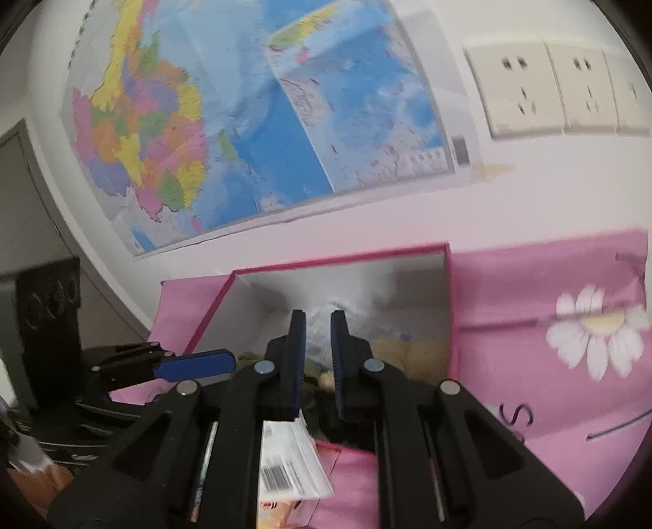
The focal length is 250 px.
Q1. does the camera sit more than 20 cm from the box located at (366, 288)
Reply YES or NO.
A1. YES

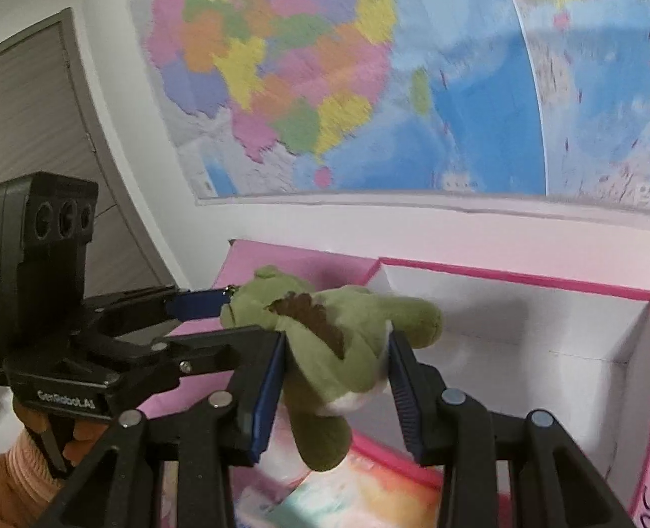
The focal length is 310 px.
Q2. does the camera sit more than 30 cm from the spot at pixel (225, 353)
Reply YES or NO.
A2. NO

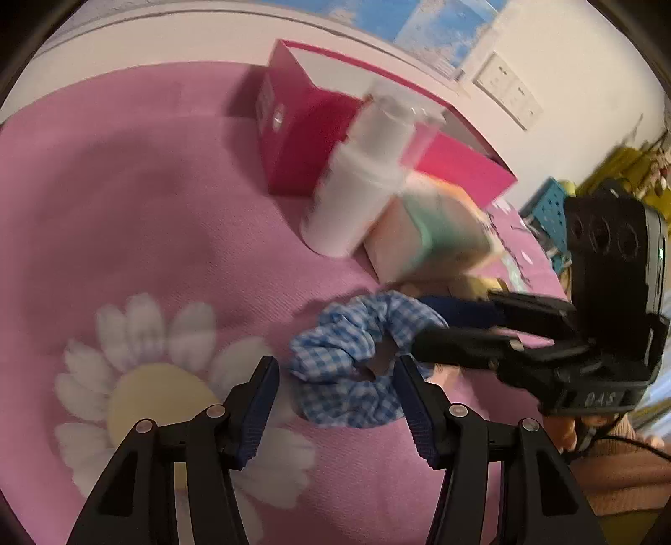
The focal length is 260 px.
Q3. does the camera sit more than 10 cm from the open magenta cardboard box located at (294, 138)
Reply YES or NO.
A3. YES

